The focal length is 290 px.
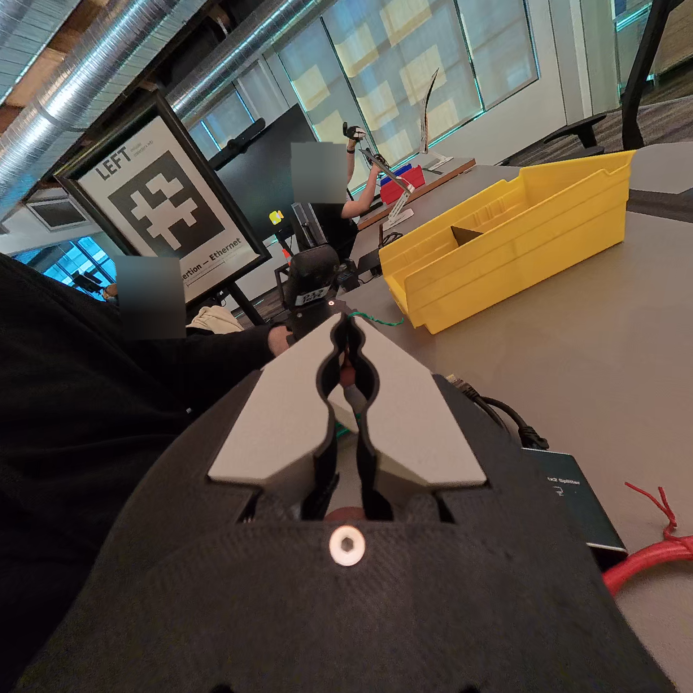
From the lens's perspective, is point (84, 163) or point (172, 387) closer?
point (172, 387)

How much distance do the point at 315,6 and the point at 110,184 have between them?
5131 mm

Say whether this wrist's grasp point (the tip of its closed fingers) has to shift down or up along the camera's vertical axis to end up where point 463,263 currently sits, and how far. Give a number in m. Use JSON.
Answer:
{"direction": "up", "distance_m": 0.089}

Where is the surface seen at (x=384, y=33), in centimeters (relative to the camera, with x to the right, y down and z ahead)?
(50.0, -411.1, 382.1)

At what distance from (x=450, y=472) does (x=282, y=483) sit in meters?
0.038

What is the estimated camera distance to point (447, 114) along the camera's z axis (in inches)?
165.01

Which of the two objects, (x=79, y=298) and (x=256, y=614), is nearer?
(x=256, y=614)

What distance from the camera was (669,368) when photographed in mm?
222

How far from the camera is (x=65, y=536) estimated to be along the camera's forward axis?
0.227 metres

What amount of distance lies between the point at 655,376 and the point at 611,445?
2.88 inches

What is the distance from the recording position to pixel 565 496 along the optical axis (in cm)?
16.9

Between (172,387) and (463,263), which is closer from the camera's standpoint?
(463,263)

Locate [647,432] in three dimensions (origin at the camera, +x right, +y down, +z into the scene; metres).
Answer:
(0.204, 0.058, 0.197)

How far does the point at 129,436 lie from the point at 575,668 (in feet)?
1.223

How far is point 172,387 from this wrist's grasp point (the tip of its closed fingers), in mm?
393

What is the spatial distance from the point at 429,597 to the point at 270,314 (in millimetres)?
4448

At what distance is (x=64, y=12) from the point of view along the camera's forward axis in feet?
6.692

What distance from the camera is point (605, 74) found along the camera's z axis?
11.736ft

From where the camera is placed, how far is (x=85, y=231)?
4.621 metres

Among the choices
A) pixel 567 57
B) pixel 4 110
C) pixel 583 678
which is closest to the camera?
pixel 583 678

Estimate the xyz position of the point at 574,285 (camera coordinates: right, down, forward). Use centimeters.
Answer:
(27.7, -7.4, 35.3)

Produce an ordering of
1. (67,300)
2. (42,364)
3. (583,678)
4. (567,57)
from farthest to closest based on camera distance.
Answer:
(567,57) > (67,300) > (42,364) > (583,678)

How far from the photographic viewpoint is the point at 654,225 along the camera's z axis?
366mm

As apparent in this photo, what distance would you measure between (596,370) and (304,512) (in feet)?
0.941

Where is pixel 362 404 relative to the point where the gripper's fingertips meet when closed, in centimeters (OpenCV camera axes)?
(1.9, 8.4, 19.0)

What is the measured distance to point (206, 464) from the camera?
2.62 inches

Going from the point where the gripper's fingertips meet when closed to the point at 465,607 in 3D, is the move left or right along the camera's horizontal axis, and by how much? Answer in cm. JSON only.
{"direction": "right", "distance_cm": 1.7}
